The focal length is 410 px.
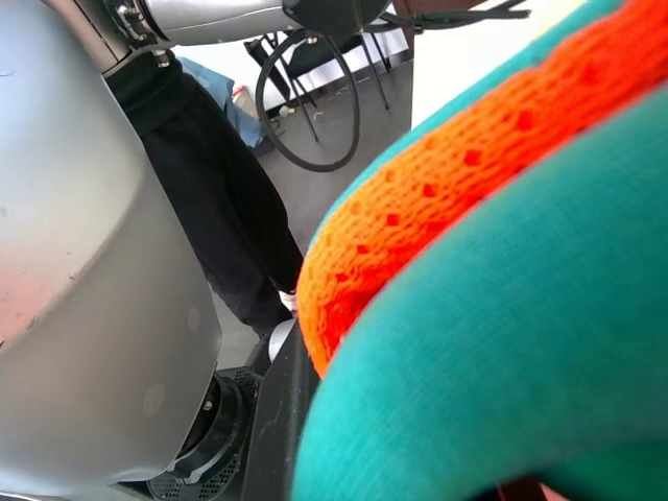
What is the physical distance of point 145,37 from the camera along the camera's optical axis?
0.910 feet

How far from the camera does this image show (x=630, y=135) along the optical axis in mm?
48

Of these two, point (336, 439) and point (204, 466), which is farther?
point (204, 466)

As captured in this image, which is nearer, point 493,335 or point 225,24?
point 493,335

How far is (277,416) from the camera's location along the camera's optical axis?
71 millimetres

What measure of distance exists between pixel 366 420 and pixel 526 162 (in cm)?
4.0

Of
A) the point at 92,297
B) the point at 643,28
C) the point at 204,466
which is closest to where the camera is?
the point at 643,28

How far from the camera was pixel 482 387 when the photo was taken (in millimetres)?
51

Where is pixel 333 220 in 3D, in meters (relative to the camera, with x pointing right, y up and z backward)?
(0.001, 0.005, -0.063)

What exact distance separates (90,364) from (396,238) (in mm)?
154

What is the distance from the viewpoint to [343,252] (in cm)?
6.1

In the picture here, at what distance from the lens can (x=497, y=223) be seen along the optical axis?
0.170ft

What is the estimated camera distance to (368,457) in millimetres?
53

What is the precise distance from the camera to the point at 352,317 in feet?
0.205

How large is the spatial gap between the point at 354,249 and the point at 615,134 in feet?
0.116

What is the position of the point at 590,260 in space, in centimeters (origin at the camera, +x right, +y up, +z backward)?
(3.2, -0.1, -4.9)

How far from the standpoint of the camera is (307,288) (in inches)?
2.55

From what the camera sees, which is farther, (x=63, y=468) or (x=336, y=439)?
(x=63, y=468)

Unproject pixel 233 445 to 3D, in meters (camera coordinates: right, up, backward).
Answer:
(-0.060, -0.122, -0.256)

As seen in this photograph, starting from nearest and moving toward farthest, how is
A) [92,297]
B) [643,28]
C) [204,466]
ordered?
[643,28], [92,297], [204,466]

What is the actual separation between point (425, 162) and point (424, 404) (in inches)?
1.26

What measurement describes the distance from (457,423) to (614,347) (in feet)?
0.071

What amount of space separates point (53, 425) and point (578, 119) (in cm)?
19.2
